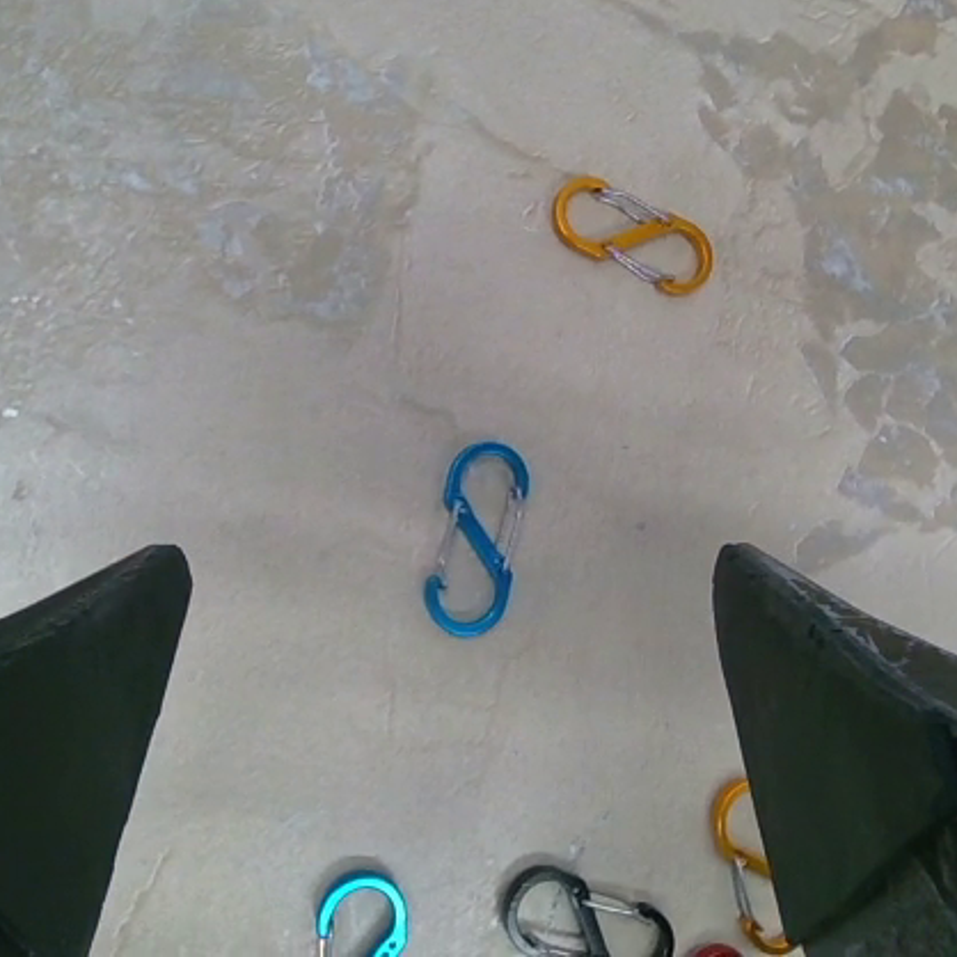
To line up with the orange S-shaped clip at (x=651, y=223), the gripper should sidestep right.
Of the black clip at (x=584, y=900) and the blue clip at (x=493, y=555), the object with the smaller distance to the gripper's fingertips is the blue clip.
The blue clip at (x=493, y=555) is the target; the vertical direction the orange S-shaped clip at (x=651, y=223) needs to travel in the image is down.
